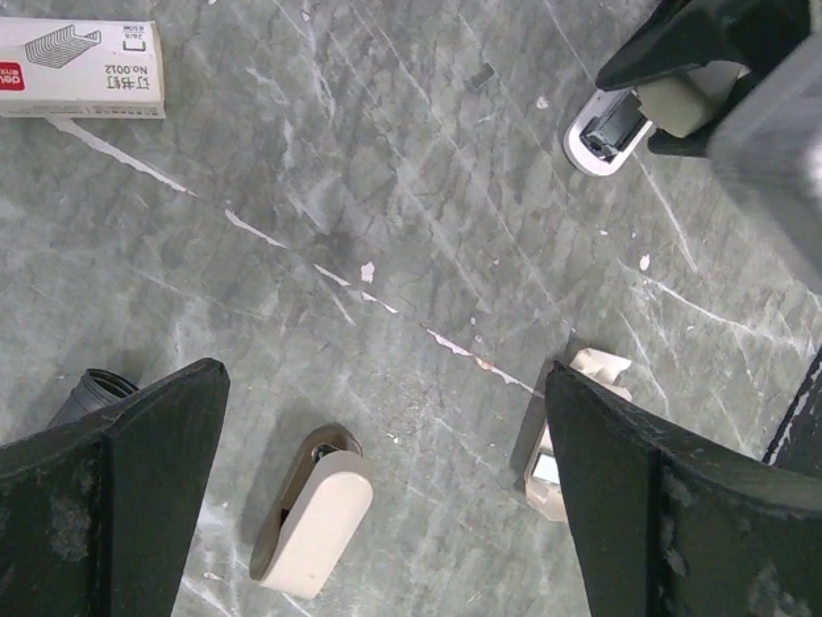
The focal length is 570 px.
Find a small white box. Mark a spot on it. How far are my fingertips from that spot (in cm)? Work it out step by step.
Where the fingertips would meet: at (383, 371), depth ≈ 14.9 cm
Small white box: at (69, 69), depth ≈ 18.7 cm
Ahead = object depth − fingertip depth = 18.7 − 14.9 = 3.8 cm
Right of the fingertips ≈ -10.6 cm
Down from the fingertips ≈ -9.5 cm
Total distance = √(ahead² + right² + down²) = √(3.8² + (-10.6)² + (-9.5)²) = 14.7 cm
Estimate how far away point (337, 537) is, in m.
0.214
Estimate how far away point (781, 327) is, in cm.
31.7
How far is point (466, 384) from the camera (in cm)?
26.4
